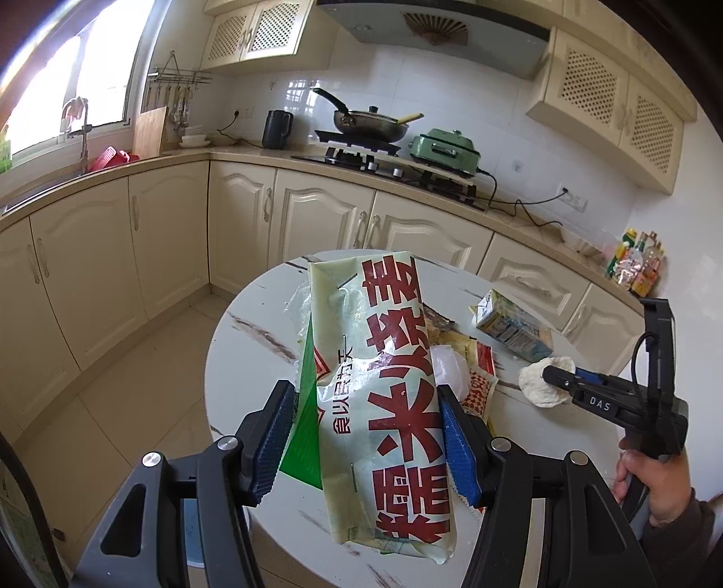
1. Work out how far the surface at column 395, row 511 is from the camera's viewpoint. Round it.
Approximately 9 cm.
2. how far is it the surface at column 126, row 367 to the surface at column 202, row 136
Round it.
Approximately 125 cm.
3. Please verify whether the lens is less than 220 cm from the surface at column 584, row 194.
Yep.
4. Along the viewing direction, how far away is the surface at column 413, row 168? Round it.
Approximately 101 cm.
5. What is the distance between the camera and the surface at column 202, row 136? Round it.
Approximately 118 cm.
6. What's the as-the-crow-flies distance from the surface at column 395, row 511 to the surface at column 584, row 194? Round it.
Approximately 166 cm.
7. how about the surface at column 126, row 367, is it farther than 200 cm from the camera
Nope.
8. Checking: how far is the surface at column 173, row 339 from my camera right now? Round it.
Approximately 118 cm.
